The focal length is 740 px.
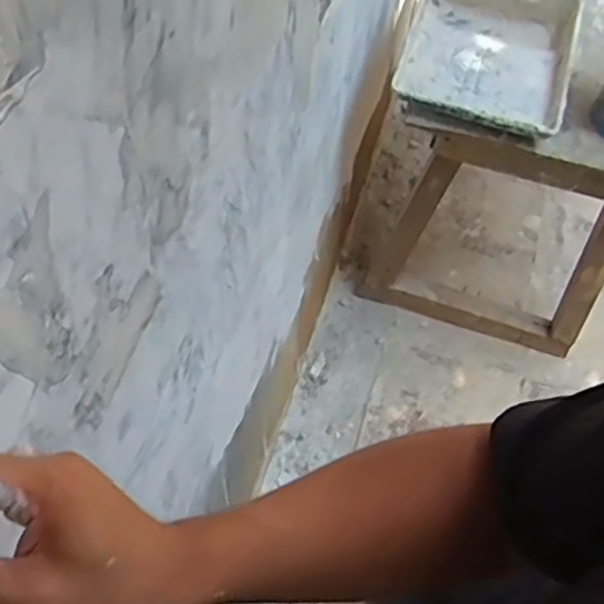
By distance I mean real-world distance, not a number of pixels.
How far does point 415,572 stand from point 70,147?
0.288 m

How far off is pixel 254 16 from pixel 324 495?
0.449 metres

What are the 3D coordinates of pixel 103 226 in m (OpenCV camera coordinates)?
(-0.122, -0.046, 0.461)

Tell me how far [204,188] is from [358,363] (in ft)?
3.161

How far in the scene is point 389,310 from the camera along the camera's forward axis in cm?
163.2

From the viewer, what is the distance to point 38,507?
0.302 metres

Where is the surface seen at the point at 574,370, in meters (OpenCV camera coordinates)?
(0.588, 0.148, 1.573)

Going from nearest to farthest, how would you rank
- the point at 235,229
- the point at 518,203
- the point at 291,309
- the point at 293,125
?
the point at 235,229 < the point at 293,125 < the point at 291,309 < the point at 518,203

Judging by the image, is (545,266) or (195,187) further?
(545,266)

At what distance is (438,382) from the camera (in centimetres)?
154.9

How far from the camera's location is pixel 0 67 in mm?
320

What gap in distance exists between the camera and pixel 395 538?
1.191 feet

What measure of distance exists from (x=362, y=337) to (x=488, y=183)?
55.8cm

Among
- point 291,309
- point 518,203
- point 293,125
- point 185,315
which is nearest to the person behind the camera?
point 185,315

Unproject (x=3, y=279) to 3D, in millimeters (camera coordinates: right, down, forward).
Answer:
(-144, -11, 363)

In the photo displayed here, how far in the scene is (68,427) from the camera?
48.4 centimetres

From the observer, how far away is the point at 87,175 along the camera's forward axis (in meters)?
0.422

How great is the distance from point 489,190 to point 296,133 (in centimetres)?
101.9

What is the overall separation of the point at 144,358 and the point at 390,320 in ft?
3.511

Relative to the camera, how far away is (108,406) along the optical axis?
0.546 metres

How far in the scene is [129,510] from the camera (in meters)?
0.333

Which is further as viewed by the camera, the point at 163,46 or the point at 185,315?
the point at 185,315
